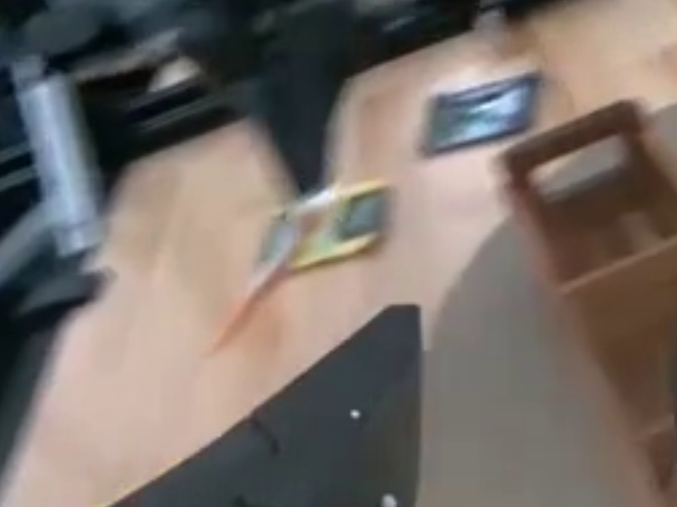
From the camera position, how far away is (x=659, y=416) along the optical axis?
31.3 cm

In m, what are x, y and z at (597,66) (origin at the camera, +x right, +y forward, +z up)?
(0.165, 0.537, 0.119)

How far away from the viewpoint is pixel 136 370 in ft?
1.65

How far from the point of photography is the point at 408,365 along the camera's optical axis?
89 mm

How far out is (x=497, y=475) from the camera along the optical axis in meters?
0.34

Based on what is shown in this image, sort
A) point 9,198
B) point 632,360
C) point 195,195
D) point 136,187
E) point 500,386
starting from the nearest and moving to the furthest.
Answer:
point 632,360
point 500,386
point 195,195
point 136,187
point 9,198

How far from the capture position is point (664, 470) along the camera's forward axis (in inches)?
10.63

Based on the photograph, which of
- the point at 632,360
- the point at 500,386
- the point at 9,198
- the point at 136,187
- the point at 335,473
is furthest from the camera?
the point at 9,198

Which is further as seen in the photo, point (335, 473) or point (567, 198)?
point (567, 198)

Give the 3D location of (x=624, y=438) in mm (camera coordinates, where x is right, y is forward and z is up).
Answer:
(89, 267, -58)

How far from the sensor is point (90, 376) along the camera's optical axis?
516 millimetres

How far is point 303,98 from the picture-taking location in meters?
0.34

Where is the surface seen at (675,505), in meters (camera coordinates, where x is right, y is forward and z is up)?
(0.106, 0.268, -0.079)

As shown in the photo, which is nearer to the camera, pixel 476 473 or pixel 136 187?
pixel 476 473

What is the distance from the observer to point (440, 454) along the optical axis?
0.36 meters

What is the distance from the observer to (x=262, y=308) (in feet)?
1.62

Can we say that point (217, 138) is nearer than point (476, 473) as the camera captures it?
No

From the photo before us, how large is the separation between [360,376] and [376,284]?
0.38 meters

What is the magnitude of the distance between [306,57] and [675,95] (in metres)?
0.25

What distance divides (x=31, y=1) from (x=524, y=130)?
0.37 metres

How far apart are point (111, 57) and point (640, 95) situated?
29.4 cm

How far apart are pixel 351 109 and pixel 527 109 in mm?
151

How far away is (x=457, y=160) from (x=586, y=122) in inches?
5.89
